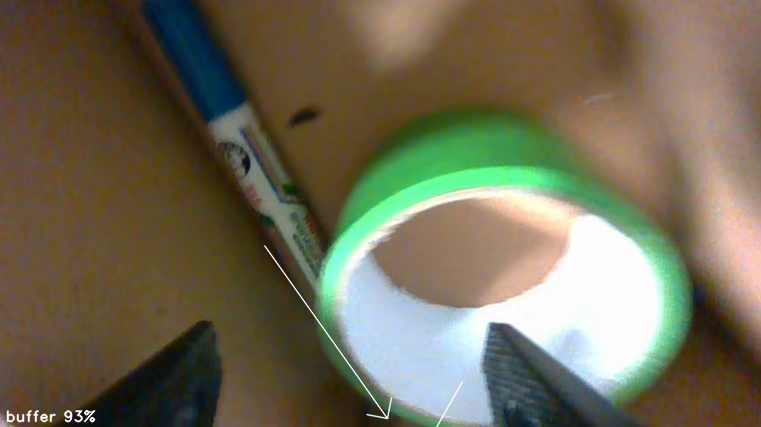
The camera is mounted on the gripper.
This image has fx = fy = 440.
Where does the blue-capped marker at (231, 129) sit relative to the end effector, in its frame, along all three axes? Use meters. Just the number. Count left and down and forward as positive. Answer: (0.041, -0.027, 0.064)
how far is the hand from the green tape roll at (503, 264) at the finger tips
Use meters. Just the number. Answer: 0.089
